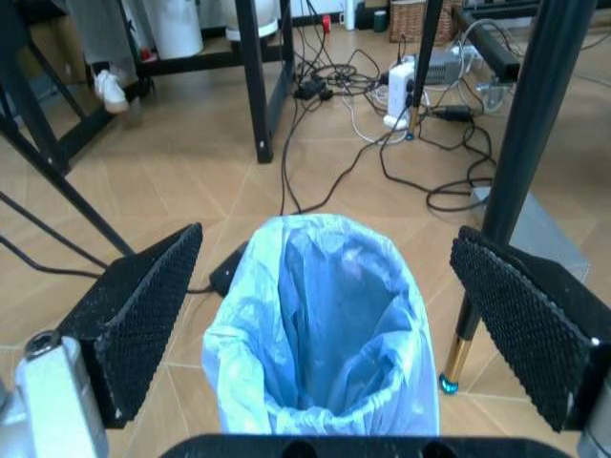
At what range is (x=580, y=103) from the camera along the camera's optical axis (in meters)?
1.146

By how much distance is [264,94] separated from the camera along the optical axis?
1028 mm

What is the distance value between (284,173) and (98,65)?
3.304 ft

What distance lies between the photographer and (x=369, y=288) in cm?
43.2

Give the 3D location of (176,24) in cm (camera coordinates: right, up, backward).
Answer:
(-87.9, 106.8, -210.9)

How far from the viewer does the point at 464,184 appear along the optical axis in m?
0.908

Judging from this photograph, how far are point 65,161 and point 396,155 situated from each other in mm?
1288

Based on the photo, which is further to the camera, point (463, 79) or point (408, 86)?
point (463, 79)

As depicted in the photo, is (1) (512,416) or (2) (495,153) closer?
(1) (512,416)

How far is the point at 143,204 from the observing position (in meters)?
1.041

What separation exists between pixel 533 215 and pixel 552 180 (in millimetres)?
234

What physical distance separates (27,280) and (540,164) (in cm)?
151.4

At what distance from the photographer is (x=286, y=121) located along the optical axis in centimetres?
133.4

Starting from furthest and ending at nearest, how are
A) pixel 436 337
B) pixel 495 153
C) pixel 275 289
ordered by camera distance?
1. pixel 495 153
2. pixel 436 337
3. pixel 275 289

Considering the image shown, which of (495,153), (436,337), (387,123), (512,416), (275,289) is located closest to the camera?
(275,289)

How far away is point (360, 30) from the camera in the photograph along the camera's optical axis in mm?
2223

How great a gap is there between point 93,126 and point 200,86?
1.969 feet

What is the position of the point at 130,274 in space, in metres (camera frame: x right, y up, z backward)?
(-0.056, -0.010, -0.099)

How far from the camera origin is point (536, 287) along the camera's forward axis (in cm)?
8.3

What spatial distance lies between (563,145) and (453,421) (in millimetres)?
870

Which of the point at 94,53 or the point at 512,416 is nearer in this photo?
the point at 512,416

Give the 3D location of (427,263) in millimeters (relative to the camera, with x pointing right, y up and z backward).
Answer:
(293, -58, -733)

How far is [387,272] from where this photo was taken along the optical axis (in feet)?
1.316
